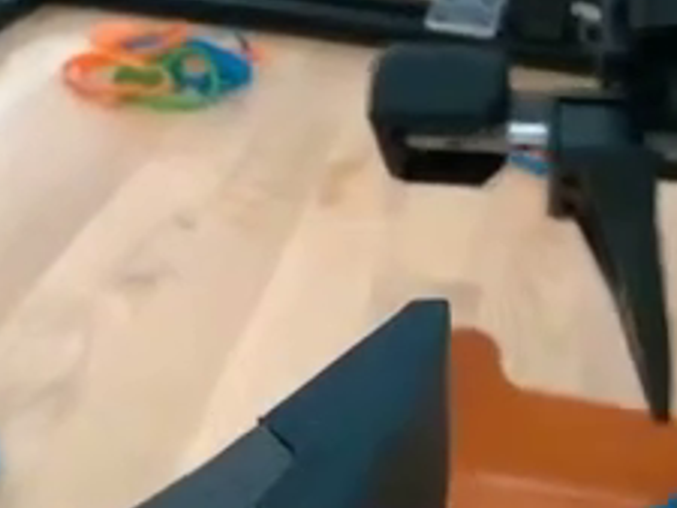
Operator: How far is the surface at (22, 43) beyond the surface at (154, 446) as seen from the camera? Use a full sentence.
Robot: Taking the surface at (154, 446) as the reference, the surface at (22, 43) is farther away by 12.1 inches.
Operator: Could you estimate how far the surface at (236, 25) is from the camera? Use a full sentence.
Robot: The camera sees the surface at (236, 25) at a depth of 28.2 inches.
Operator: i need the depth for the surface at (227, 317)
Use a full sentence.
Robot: Relative to the camera, the surface at (227, 317) sits at a depth of 16.7 inches.
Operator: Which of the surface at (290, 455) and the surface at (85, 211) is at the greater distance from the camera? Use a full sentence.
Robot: Comparing the surface at (290, 455) with the surface at (85, 211), the object at greater depth is the surface at (85, 211).
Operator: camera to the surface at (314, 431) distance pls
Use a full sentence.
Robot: From the lens, the surface at (314, 431) is about 2.9 inches away.
